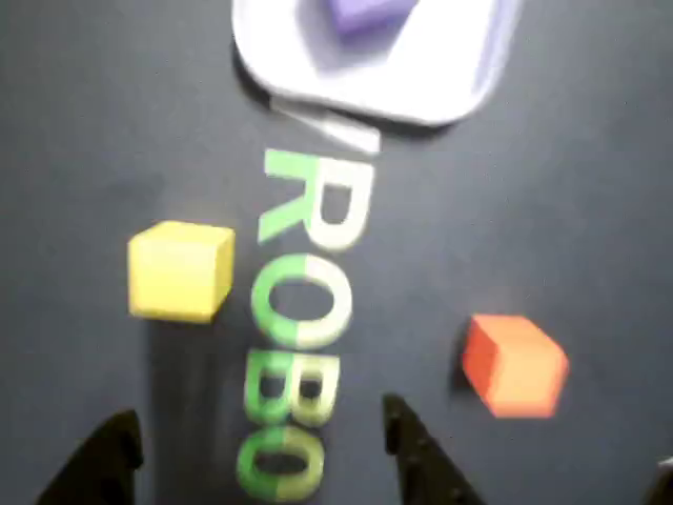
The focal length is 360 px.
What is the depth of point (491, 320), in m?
0.148
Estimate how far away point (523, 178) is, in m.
0.132
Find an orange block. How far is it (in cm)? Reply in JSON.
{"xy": [513, 365], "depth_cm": 12.7}
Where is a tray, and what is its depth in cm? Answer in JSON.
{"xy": [442, 95], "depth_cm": 12.1}
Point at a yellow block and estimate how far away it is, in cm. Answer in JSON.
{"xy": [179, 268], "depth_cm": 11.2}
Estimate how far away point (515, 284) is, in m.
0.146
